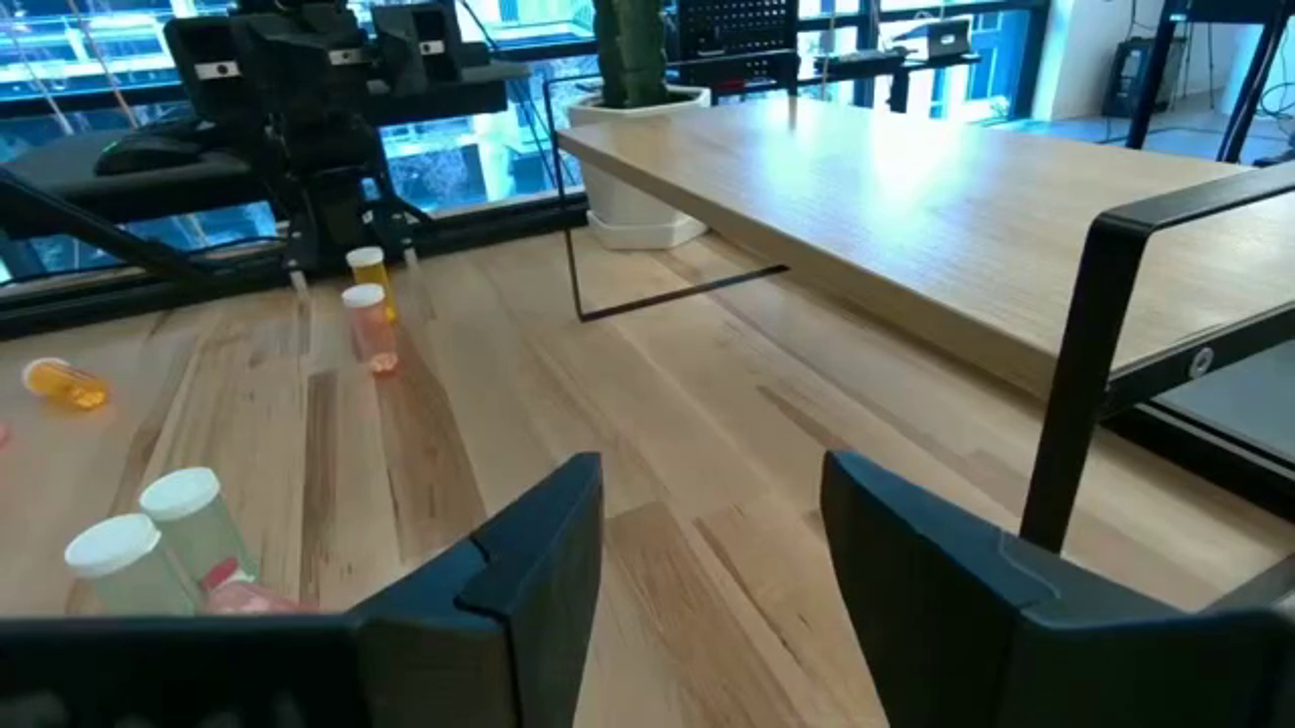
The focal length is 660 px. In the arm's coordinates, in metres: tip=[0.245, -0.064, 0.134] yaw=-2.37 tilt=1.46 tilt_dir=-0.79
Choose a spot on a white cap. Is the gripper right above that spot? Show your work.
White cap: pixel (118, 538)
Spot straight below the gripper: below the picture
Gap right in the picture ≈ -0.219 m
Gap up in the picture ≈ 0.096 m
Picture right, in the arm's axes = (cos(yaw), sin(yaw)) = (cos(-2.37), sin(-2.37)) = (-0.717, -0.697)
Picture up, in the arm's axes = (-sin(yaw), cos(yaw)) = (0.697, -0.717)
Move = gap right × picture right + gap up × picture up = -0.219 × (-0.717, -0.697) + 0.096 × (0.697, -0.717) = (0.224, 0.084) m
Target = tip + move = (0.245, -0.064) + (0.224, 0.084) = (0.469, 0.020) m
Length of the move = √(0.224² + 0.084²) = 0.239 m
Lined up (within 0.02 m)? 0.239 ≥ 0.02, so no
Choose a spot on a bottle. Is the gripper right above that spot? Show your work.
Bottle: pixel (361, 296)
Spot straight below the gripper: below the picture
Gap right in the picture ≈ -0.221 m
Gap up in the picture ≈ 0.328 m
Picture right, in the arm's axes = (cos(yaw), sin(yaw)) = (cos(-2.37), sin(-2.37)) = (-0.717, -0.697)
Picture up, in the arm's axes = (-sin(yaw), cos(yaw)) = (0.697, -0.717)
Move = gap right × picture right + gap up × picture up = -0.221 × (-0.717, -0.697) + 0.328 × (0.697, -0.717) = (0.387, -0.081) m
Target = tip + move = (0.245, -0.064) + (0.387, -0.081) = (0.632, -0.145) m
Length of the move = √(0.387² + (-0.081)²) = 0.395 m
Lined up (within 0.02 m)? 0.395 ≥ 0.02, so no
